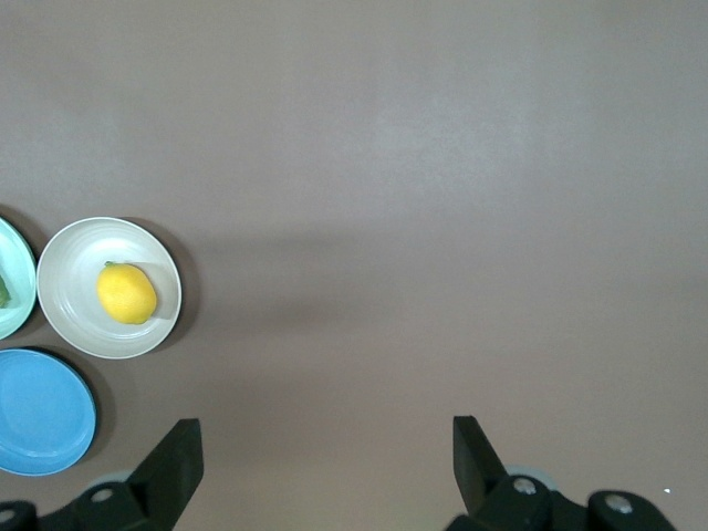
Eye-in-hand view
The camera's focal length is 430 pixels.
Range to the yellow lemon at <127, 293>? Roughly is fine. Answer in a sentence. The distance between the lens and the yellow lemon at <127, 293> is 54 cm.
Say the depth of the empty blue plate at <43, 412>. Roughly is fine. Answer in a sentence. The empty blue plate at <43, 412> is at a depth of 63 cm.
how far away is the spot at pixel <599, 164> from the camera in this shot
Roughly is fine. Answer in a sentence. In camera coordinates, the spot at pixel <599, 164> has a depth of 55 cm.
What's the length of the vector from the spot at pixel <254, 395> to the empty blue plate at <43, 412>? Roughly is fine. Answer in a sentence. A straight line from the spot at pixel <254, 395> to the empty blue plate at <43, 412> would be 32 cm long.
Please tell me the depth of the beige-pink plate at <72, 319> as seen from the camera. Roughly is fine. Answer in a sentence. The beige-pink plate at <72, 319> appears at a camera distance of 59 cm.
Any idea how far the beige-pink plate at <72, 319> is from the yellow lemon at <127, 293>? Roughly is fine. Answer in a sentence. The distance from the beige-pink plate at <72, 319> to the yellow lemon at <127, 293> is 12 cm.
